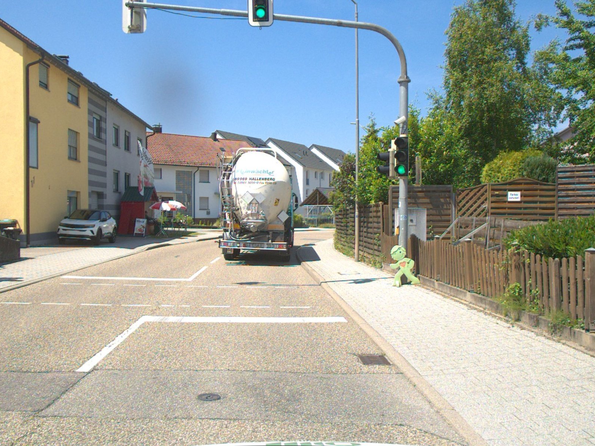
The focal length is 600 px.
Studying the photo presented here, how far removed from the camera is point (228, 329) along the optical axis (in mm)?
8582

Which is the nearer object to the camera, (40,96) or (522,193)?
(522,193)

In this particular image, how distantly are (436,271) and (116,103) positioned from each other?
1265 inches

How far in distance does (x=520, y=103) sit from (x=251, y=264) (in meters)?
11.9

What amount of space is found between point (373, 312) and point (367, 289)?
2.97 metres

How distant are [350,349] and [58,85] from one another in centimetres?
2455

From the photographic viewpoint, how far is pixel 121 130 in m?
39.1

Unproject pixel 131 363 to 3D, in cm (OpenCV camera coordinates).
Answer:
(-179, 144, 641)

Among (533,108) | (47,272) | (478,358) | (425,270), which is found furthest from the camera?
(533,108)

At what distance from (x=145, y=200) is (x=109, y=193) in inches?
96.4

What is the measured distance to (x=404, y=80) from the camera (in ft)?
42.4

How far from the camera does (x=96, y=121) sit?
34692 mm

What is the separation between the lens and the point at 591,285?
6528 millimetres

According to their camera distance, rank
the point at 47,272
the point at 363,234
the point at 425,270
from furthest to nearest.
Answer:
the point at 363,234, the point at 47,272, the point at 425,270

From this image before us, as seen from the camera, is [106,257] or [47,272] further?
[106,257]

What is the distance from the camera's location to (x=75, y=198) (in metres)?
30.6

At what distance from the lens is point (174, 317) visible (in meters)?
9.34

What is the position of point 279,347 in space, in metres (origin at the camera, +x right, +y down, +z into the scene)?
(-0.22, 1.46, 7.35)

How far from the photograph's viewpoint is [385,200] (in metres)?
17.6

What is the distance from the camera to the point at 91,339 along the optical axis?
7.65 meters

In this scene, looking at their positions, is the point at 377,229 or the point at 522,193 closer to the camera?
the point at 522,193

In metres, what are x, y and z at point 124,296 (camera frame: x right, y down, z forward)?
(-3.45, 1.39, 11.85)

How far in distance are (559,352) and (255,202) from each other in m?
14.3
